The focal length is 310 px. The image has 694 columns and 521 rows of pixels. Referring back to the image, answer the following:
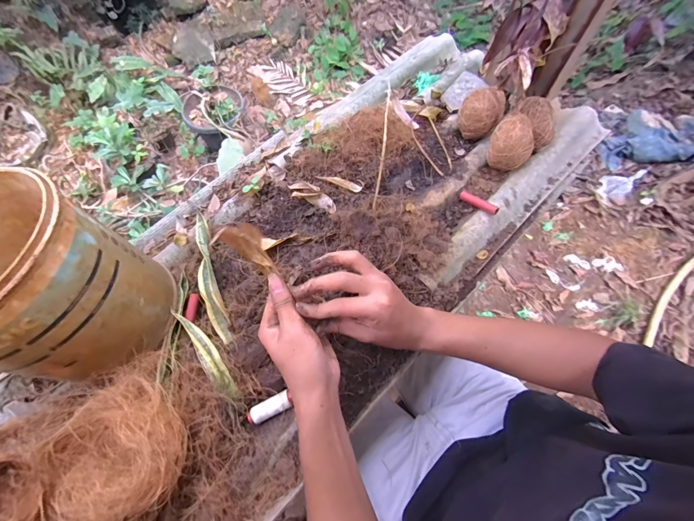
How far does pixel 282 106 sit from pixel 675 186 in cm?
199.7

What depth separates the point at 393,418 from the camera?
526 millimetres

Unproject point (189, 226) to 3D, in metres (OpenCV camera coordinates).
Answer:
(-0.254, -0.054, 0.502)

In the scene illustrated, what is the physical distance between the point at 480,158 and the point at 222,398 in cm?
49.2

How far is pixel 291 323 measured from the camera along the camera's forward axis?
29.3cm

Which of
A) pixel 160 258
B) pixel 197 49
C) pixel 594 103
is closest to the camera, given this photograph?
pixel 160 258

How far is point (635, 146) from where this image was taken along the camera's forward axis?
129.6 cm

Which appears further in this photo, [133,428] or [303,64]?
[303,64]

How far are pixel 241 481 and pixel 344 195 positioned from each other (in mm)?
375

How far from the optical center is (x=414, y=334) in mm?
326

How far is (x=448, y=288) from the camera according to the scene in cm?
41.9

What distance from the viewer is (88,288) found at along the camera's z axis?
0.992 ft

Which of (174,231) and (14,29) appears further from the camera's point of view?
(14,29)

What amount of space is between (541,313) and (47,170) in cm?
255.6

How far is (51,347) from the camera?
0.295 meters

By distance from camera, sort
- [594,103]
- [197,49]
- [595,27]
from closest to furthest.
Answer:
[594,103] → [595,27] → [197,49]

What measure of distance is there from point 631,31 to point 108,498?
2.533 m

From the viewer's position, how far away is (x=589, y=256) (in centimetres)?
116.7

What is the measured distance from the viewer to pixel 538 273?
45.29 inches

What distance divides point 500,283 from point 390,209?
0.888 metres

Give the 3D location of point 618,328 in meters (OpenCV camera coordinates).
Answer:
(0.906, 0.227, 1.041)

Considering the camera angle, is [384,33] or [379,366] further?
[384,33]

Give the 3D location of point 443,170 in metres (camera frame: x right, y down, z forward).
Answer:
(0.151, -0.141, 0.490)
